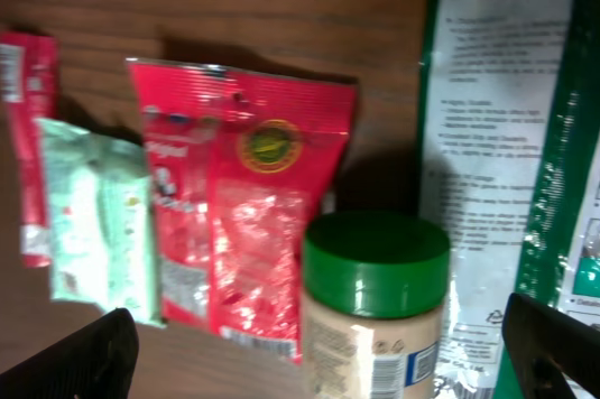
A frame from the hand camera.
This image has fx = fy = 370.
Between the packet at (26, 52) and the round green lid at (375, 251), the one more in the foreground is the round green lid.
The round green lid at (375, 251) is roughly 2.3in across.
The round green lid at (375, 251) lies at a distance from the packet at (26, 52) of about 9.0in.
